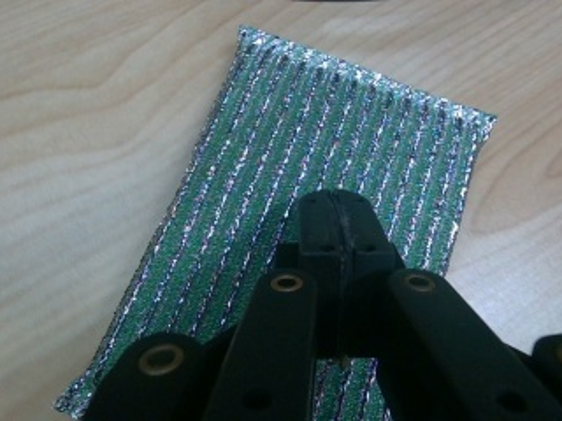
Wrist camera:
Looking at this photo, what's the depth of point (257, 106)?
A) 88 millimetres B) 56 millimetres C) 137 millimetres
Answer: C) 137 millimetres
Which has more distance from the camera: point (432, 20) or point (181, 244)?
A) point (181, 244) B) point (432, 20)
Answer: B) point (432, 20)
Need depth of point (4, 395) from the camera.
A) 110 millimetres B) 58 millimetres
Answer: A) 110 millimetres
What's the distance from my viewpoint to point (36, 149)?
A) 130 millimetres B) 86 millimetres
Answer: A) 130 millimetres
